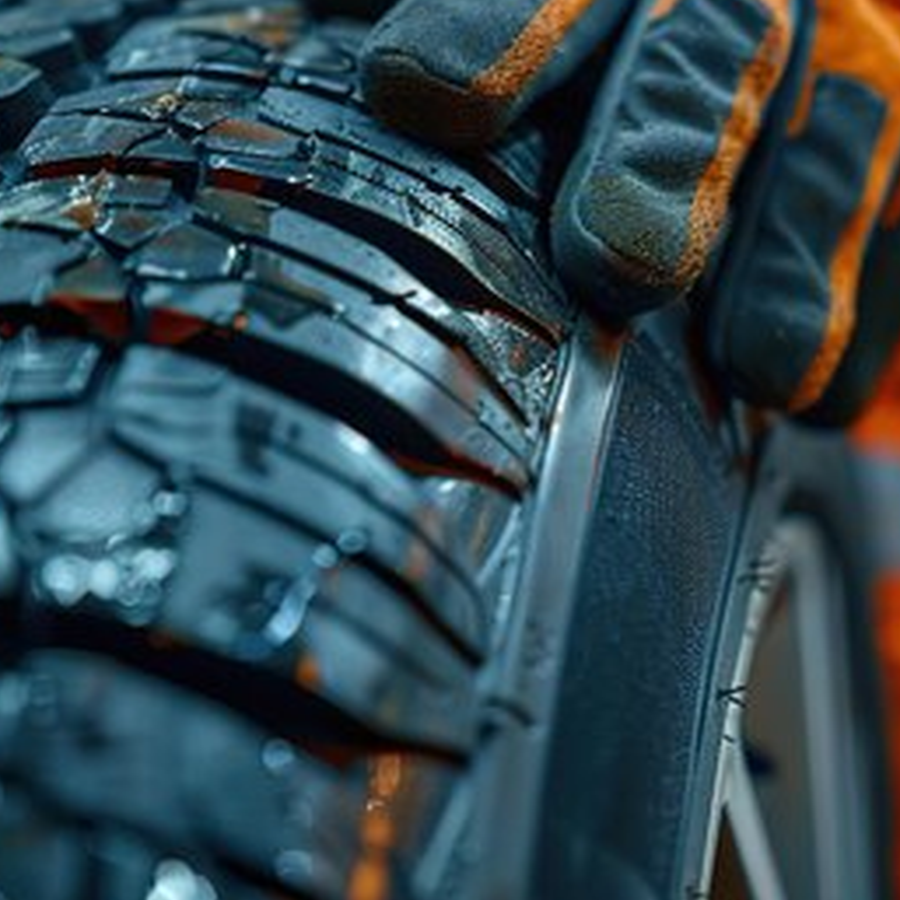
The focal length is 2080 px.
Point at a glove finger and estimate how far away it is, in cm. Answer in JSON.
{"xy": [807, 232], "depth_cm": 35.3}
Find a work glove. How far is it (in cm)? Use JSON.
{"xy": [716, 40], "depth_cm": 33.4}
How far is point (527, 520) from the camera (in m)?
0.276
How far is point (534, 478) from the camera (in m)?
0.280
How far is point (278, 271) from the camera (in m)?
0.277
